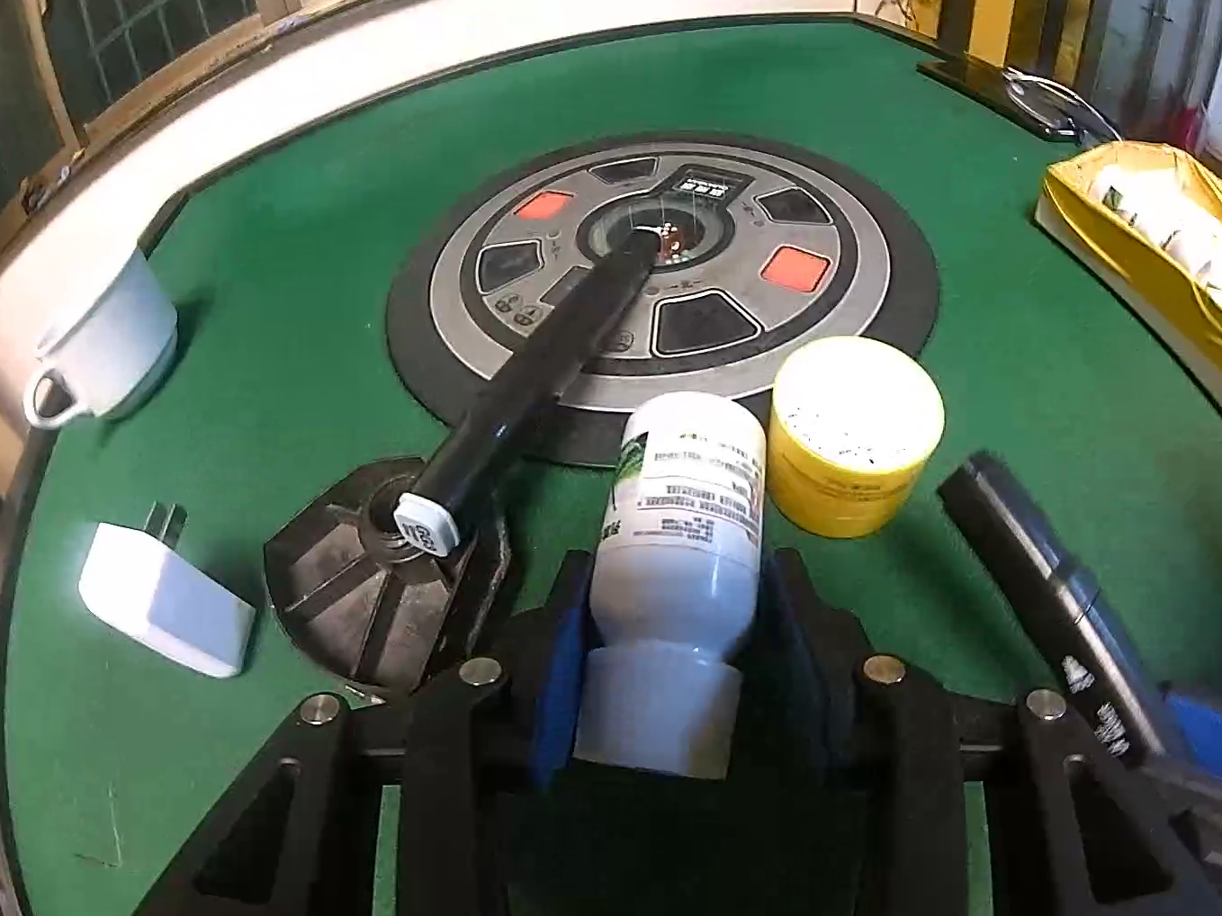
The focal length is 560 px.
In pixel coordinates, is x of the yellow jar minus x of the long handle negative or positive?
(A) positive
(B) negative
A
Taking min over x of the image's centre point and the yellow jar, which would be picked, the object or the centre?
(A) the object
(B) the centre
B
